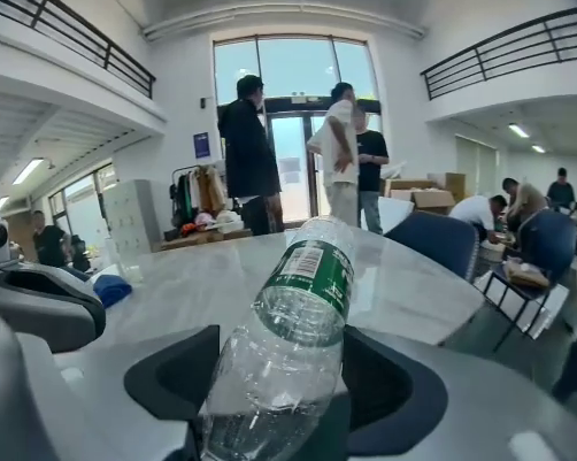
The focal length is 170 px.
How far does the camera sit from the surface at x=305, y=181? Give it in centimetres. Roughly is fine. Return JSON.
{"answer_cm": 347}
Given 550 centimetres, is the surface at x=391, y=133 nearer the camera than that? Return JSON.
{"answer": true}
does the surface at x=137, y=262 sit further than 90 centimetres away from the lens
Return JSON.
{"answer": false}
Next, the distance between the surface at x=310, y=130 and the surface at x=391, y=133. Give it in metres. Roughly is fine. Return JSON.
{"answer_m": 1.65}
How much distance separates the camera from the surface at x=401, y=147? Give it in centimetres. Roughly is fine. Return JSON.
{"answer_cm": 311}
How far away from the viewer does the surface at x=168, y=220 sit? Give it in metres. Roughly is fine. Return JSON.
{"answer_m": 2.97}
